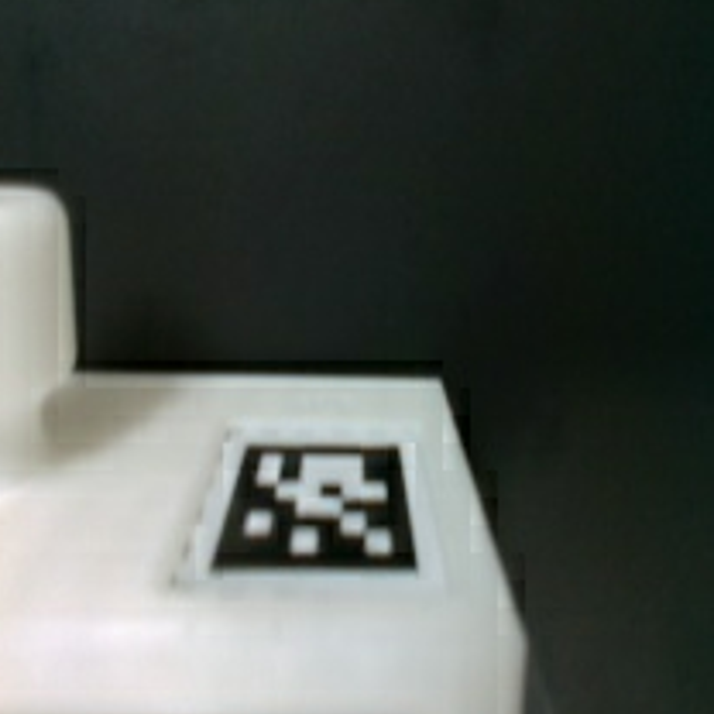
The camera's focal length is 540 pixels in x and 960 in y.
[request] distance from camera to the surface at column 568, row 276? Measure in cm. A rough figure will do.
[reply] 9 cm or so.
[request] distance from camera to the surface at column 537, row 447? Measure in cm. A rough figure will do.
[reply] 9 cm or so.
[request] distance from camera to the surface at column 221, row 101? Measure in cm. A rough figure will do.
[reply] 8 cm or so.
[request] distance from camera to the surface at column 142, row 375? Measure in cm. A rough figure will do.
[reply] 9 cm or so.
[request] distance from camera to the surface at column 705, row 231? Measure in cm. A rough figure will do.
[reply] 9 cm or so.
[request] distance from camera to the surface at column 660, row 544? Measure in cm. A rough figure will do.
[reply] 9 cm or so.
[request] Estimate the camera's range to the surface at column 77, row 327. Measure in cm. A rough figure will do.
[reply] Close to 9 cm.
